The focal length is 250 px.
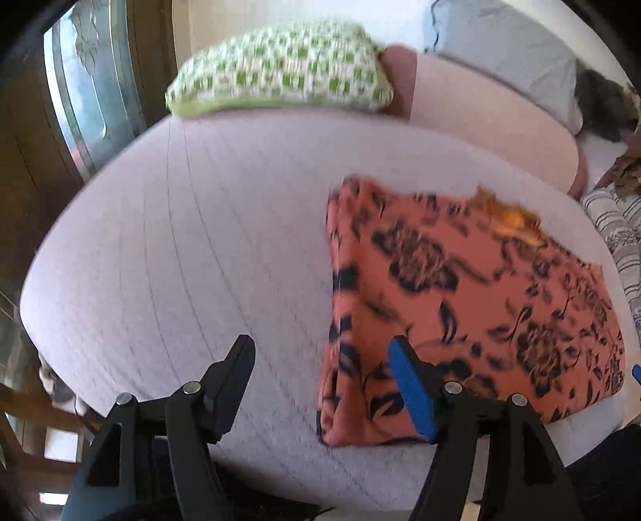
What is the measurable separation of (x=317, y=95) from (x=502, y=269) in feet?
1.545

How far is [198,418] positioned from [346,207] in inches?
8.00

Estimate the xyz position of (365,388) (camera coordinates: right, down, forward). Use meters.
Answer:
(0.027, 0.069, 0.135)

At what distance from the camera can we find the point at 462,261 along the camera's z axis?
20.4 cm

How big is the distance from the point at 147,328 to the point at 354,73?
55.3 centimetres

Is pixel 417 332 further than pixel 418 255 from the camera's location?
No

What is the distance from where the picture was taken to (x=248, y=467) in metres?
0.114

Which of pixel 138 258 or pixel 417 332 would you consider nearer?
pixel 417 332

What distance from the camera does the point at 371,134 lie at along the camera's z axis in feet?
1.354

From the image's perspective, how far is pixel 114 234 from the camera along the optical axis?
0.225 m

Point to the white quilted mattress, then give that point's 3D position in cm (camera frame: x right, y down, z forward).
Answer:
[180, 249], at (-13.6, -2.4, 21.4)

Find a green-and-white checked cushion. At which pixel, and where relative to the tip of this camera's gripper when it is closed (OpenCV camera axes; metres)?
[281,72], offset (-0.078, -0.442, 0.241)

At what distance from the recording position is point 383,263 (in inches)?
7.56

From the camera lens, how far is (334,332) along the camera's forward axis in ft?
0.536

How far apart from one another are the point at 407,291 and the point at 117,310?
255mm

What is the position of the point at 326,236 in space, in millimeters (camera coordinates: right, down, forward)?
(6, -35, 231)

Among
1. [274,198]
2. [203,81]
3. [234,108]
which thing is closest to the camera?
[274,198]

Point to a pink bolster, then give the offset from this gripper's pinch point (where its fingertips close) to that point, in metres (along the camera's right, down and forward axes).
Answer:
(481, 120), offset (0.439, -0.450, 0.333)

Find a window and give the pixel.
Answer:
(88,88)

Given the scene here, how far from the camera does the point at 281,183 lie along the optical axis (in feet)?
0.934

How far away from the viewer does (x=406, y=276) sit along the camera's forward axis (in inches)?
7.35
